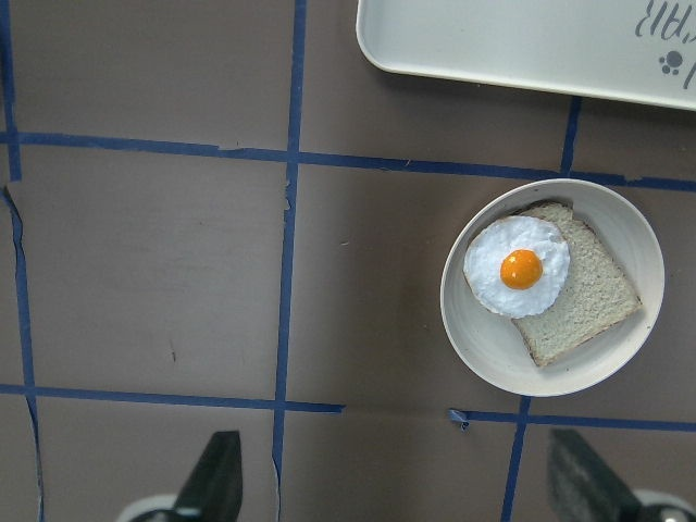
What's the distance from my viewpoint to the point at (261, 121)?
0.435 m
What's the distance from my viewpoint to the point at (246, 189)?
0.448 m
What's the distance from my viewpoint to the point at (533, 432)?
0.507 m
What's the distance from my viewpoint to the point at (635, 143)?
0.444 m
